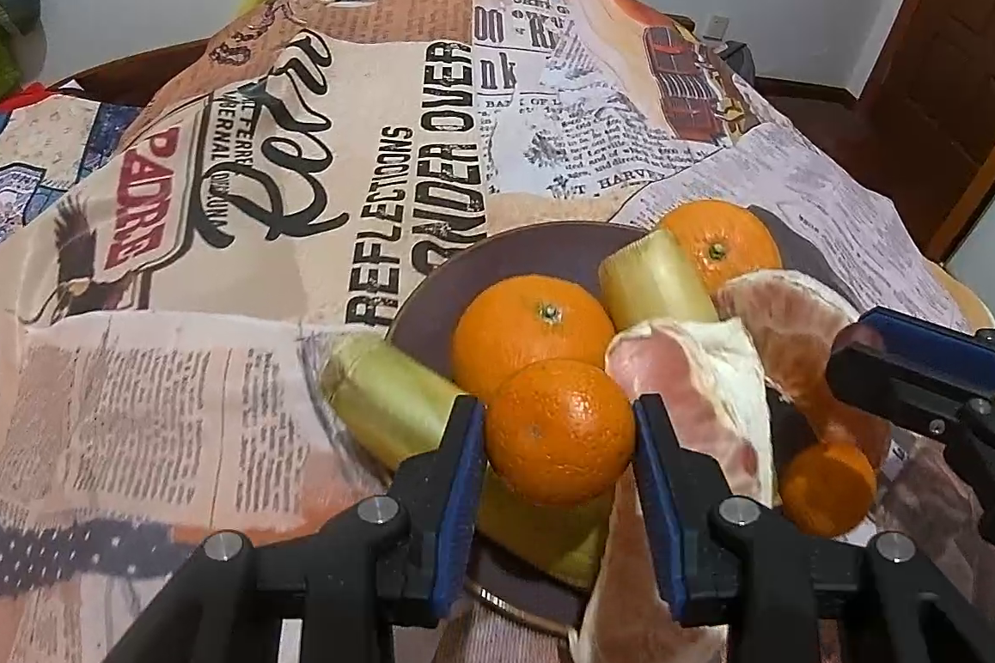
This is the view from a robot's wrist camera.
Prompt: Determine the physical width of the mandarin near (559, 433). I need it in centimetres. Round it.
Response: 3 centimetres

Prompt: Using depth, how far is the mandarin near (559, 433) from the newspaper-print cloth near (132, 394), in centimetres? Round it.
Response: 18 centimetres

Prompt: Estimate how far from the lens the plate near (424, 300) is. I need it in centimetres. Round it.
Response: 22 centimetres

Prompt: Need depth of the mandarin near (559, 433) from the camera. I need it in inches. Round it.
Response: 4 inches

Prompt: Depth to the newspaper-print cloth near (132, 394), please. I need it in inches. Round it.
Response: 6 inches

